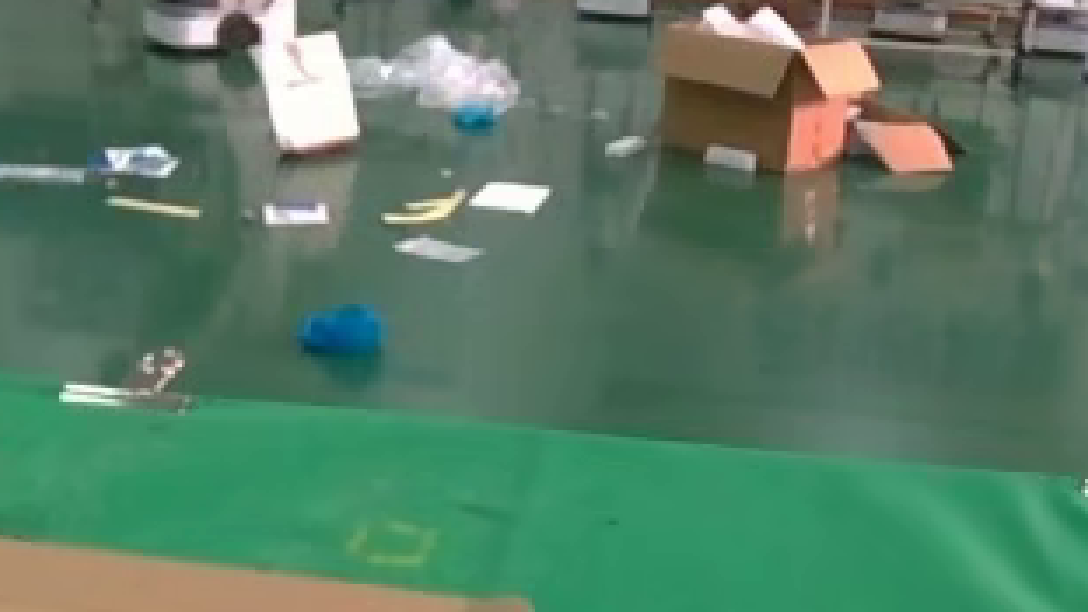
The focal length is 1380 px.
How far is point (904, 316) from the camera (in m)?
3.31
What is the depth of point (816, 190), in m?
4.29
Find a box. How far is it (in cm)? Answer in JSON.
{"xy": [753, 96], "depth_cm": 429.2}
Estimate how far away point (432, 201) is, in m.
3.79
